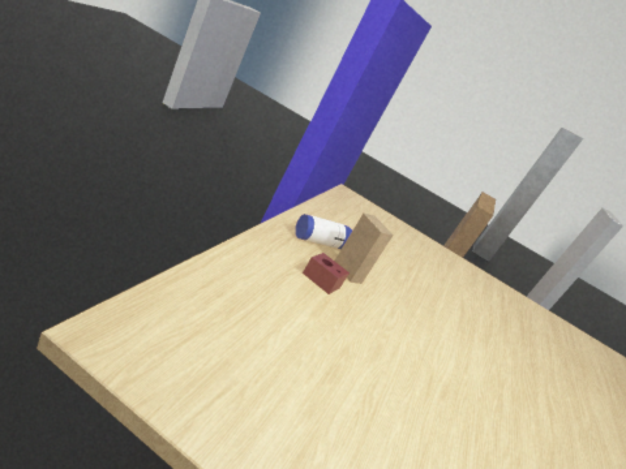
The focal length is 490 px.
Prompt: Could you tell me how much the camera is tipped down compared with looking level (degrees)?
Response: 23

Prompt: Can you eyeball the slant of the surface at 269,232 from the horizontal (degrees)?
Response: 0

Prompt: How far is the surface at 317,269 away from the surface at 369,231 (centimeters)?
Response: 13.8

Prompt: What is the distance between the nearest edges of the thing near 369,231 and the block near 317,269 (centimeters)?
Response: 4.9

